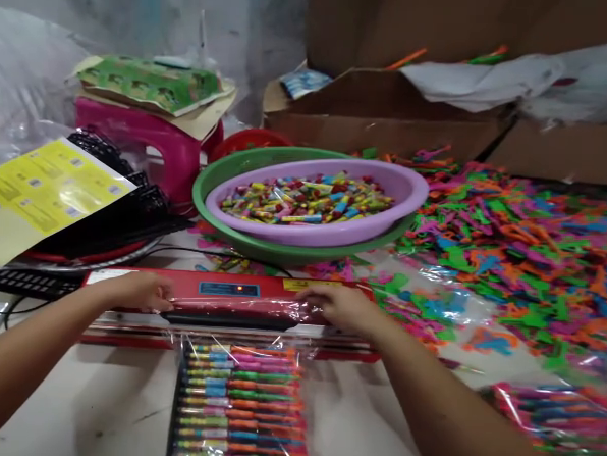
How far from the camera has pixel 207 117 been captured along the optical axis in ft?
1.926

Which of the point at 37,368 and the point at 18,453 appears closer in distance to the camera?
the point at 37,368

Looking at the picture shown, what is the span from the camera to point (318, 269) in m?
0.640

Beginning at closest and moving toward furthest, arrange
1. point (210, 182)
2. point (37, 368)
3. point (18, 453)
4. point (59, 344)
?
1. point (37, 368)
2. point (59, 344)
3. point (18, 453)
4. point (210, 182)

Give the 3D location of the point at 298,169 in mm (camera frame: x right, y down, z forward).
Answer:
(-18, -147, 700)

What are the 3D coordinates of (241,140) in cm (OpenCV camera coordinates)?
(-14.1, -25.0, 76.3)

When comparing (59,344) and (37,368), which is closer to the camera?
(37,368)

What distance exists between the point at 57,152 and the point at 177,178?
223mm

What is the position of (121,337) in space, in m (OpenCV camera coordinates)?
(-0.239, 0.194, 0.366)

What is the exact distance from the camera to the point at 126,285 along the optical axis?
302mm

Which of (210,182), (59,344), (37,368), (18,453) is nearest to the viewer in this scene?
(37,368)

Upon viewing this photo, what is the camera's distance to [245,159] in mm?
738

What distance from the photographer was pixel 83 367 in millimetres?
344

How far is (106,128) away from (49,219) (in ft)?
0.874

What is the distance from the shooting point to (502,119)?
0.888 m

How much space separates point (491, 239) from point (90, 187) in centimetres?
75.4

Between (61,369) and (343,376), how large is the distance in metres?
0.409

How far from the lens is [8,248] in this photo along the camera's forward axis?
355 mm

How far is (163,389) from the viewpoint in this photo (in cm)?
35.9

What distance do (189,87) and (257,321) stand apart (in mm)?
491

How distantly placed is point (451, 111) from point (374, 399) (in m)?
0.721

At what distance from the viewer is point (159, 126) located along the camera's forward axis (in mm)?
571
